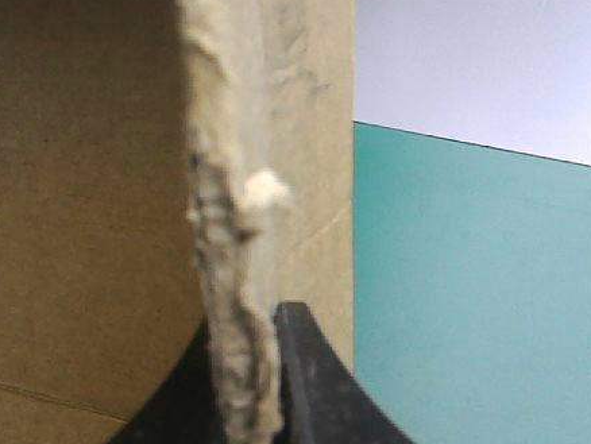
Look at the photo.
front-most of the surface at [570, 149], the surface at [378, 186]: surface at [378, 186]
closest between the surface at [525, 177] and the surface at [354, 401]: surface at [354, 401]
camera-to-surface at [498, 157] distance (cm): 63.0
